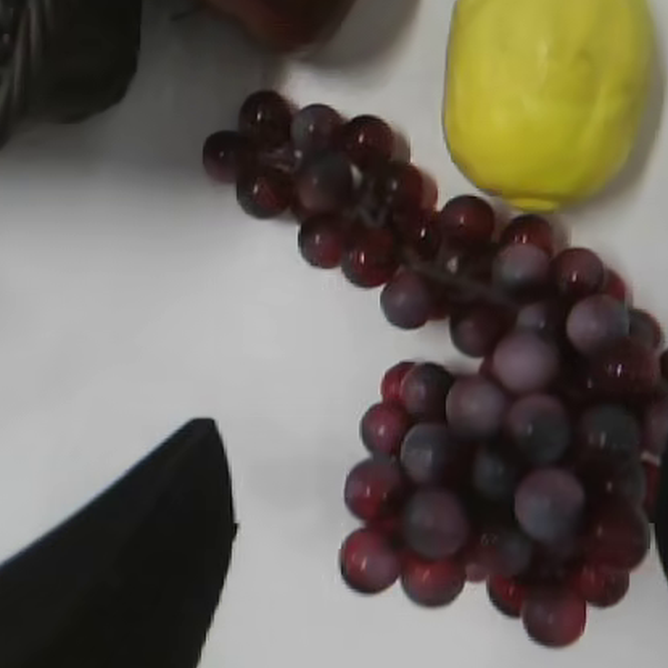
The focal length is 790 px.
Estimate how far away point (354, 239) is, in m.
0.256
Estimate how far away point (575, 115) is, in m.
0.222
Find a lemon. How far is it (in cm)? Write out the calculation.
Position in the image: (548, 74)
Edges: (445, 84), (651, 84)
Span in pixels = 651 - 445 = 206 px
Real span ~ 6.1 cm
Depth = focal length * real span / span in pixels = 790 * 6.1 / 206 = 23.4 cm
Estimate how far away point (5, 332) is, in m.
0.308
